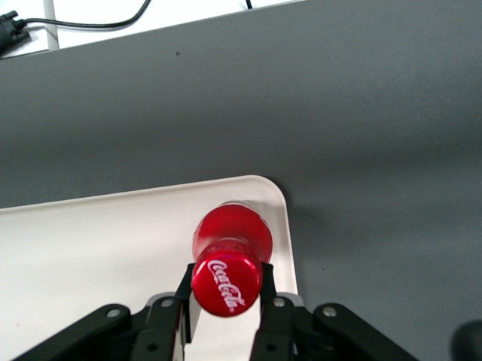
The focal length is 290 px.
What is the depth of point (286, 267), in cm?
28.5
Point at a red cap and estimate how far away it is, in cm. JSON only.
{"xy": [228, 271], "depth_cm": 10.8}
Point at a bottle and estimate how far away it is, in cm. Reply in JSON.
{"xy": [231, 240], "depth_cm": 12.1}
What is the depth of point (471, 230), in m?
0.279
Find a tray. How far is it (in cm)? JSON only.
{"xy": [76, 256], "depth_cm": 30.2}
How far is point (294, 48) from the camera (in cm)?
30.2
